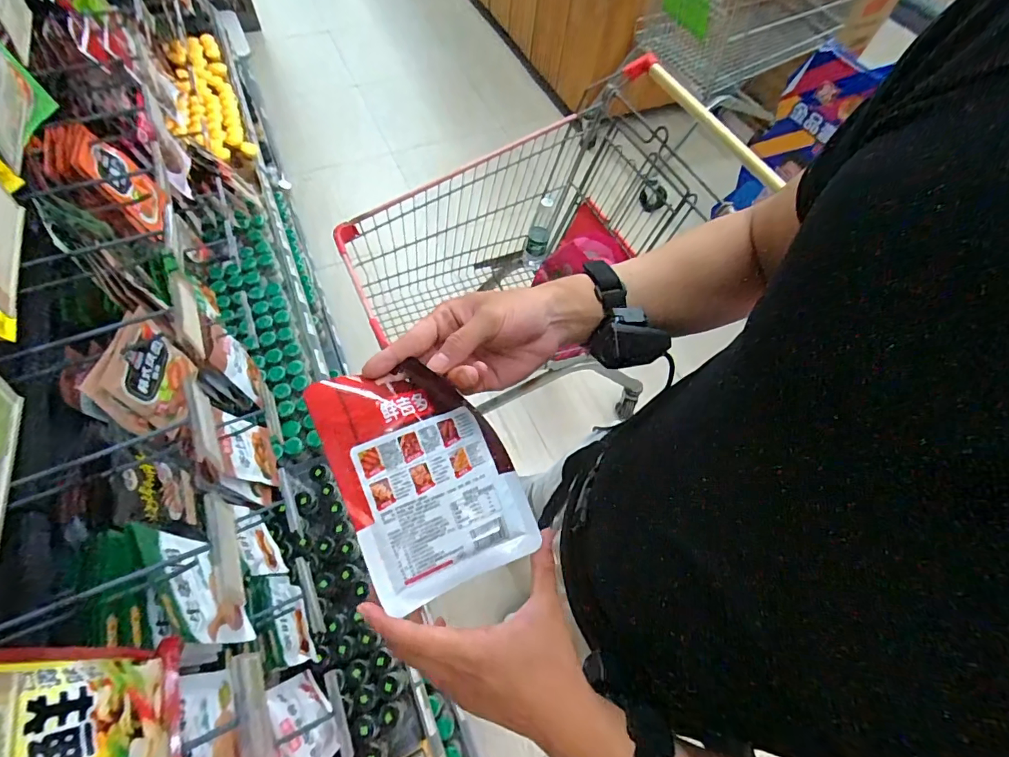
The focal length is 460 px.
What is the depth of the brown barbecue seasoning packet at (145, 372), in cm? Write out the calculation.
Opposite edges: (103, 352), (186, 415)
Real size ~ 13.7 cm
Size in pixels = sqrt((186 - 103)**2 + (415 - 352)**2) = 104 px
Distance = focal length * real size / size in pixels = 460 * 13.7 / 104 = 60.6 cm
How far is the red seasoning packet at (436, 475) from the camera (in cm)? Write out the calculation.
Opposite edges: (323, 380), (410, 614)
Real size ~ 19.1 cm
Size in pixels = sqrt((410 - 323)**2 + (614 - 380)**2) = 250 px
Distance = focal length * real size / size in pixels = 460 * 19.1 / 250 = 35.1 cm
